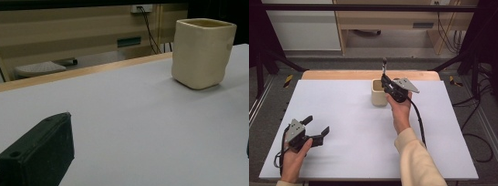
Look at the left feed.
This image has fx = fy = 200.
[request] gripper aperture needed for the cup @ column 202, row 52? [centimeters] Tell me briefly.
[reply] Looks like 9.9 centimetres.
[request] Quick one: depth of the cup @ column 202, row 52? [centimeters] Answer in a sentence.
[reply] The cup @ column 202, row 52 sits about 31.2 centimetres away.
